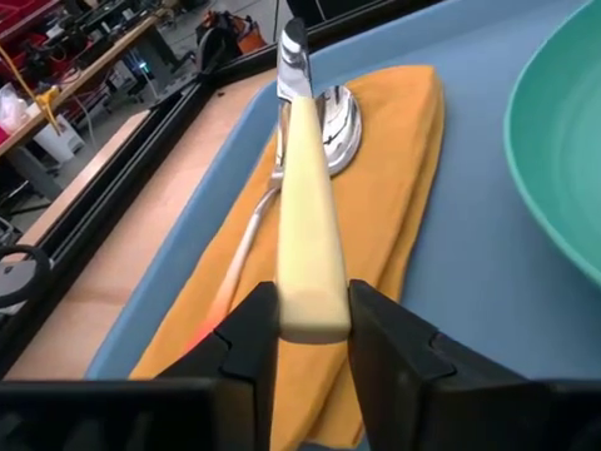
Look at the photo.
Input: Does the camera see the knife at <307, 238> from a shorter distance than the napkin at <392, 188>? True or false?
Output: True
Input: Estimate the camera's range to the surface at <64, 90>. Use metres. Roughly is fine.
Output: Estimated at 1.90 metres.
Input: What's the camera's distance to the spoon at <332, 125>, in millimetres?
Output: Estimated at 236 millimetres.
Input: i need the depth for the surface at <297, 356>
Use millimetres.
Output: Close to 158 millimetres.
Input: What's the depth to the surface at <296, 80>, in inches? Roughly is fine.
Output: Approximately 8 inches.
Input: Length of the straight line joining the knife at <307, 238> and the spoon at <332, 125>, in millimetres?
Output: Roughly 125 millimetres in a straight line.
